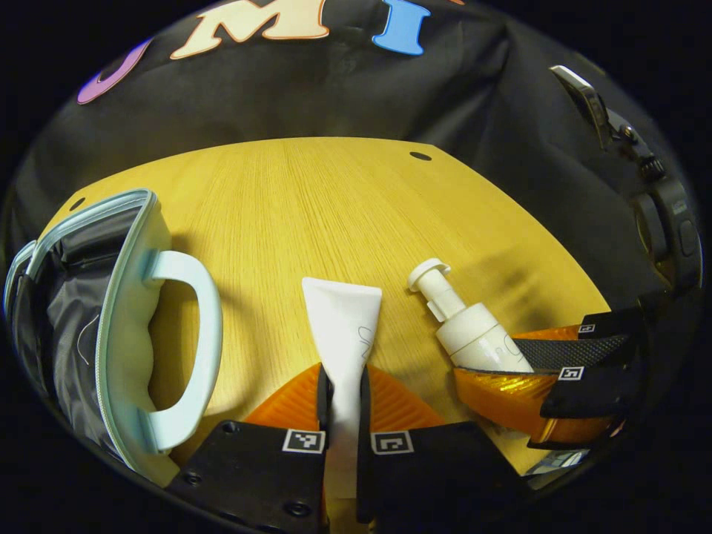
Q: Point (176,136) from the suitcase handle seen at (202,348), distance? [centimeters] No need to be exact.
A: 59 cm.
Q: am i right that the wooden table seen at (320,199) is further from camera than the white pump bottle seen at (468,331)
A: Yes.
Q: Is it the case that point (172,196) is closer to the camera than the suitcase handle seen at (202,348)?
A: No.
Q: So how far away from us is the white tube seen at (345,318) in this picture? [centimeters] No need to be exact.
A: 16 cm.
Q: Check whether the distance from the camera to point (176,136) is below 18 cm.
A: No.
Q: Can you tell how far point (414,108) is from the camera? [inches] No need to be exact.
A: 20 in.
